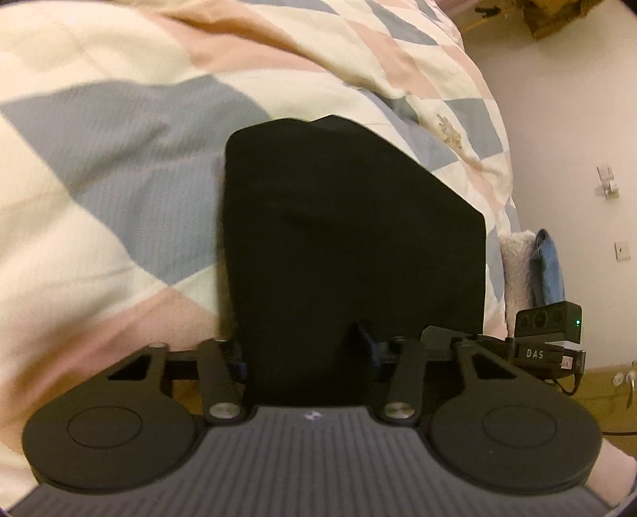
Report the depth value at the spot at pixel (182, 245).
5.2 inches

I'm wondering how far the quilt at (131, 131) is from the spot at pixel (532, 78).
78.1 inches

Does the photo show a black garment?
yes

